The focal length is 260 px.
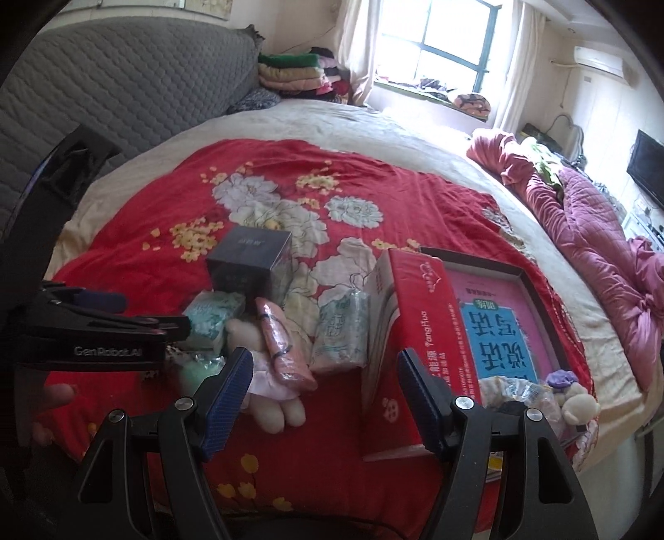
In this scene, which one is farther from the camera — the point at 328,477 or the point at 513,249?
the point at 513,249

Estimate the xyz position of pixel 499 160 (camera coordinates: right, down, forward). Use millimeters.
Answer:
(712, -511, 788)

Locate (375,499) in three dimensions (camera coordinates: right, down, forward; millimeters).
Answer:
(41, 184, 160)

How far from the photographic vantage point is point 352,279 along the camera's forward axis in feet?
1.034

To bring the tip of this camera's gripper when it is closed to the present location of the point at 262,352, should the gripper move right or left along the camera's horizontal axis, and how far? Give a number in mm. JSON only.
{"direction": "left", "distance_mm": 56}

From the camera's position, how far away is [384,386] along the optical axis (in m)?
0.171

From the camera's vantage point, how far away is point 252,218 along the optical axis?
1.273 feet

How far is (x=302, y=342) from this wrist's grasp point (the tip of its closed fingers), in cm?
12.8

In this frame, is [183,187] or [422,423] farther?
[183,187]

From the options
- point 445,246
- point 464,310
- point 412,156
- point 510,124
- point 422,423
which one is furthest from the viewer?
point 510,124

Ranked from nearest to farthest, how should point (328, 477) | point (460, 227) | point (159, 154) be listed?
1. point (328, 477)
2. point (460, 227)
3. point (159, 154)

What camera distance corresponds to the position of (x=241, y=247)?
0.255 m

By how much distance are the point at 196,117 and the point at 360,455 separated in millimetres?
1240

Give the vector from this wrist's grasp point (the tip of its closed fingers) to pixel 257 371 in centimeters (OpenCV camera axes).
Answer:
(-5.5, 3.1, 5.7)

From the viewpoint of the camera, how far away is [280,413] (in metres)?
0.174

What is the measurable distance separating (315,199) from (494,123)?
9.726ft

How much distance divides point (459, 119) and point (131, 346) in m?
3.232

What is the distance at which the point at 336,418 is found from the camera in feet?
0.666

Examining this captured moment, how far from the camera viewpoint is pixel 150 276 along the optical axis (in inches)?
10.68

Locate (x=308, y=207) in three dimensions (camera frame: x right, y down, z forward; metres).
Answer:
(-0.033, -0.135, 0.433)

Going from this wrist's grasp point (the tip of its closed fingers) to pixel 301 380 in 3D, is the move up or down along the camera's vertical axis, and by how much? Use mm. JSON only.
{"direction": "down", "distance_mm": 40}

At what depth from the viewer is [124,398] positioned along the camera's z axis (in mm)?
170

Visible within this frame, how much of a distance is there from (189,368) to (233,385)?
0.121 meters

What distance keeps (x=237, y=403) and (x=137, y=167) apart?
72.9 cm

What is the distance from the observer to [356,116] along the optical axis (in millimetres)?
1174

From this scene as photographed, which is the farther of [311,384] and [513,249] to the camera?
[513,249]

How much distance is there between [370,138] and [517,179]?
604 mm
